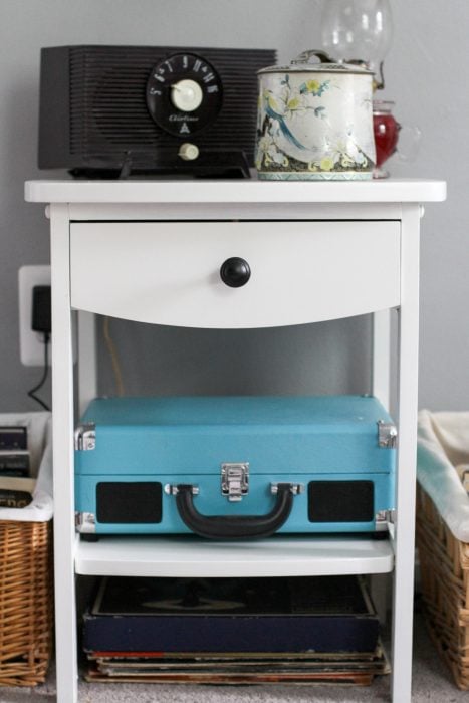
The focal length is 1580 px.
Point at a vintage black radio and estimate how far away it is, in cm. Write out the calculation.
Position in the image: (149, 109)
Opposite edges: (40, 111), (255, 107)
Apparent size = √((255 − 40)² + (111 − 107)²) = 215 px
True size ≈ 24.2 cm
Depth = focal length × true size / apparent size = 1580 × 24.2 / 215 = 177.8 cm
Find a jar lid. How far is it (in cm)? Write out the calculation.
Position in the image: (317, 66)
Opposite edges: (257, 71), (373, 72)
Apparent size = √((373 − 257)² + (72 − 71)²) = 116 px
True size ≈ 12.0 cm
Depth = focal length × true size / apparent size = 1580 × 12.0 / 116 = 163.4 cm
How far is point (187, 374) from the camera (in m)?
1.982
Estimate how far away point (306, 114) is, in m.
1.633
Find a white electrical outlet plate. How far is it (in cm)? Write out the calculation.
Position in the image: (25, 315)
Opposite edges: (30, 266), (31, 366)
Apparent size = √((31 − 30)² + (366 − 266)²) = 100 px
True size ≈ 12.3 cm
Depth = focal length × true size / apparent size = 1580 × 12.3 / 100 = 194.3 cm
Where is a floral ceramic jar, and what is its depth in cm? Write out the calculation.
Position in the image: (315, 121)
Opposite edges: (312, 179), (318, 51)
Apparent size = √((318 − 312)² + (179 − 51)²) = 128 px
True size ≈ 13.2 cm
Depth = focal length × true size / apparent size = 1580 × 13.2 / 128 = 162.9 cm
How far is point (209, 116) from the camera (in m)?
1.789
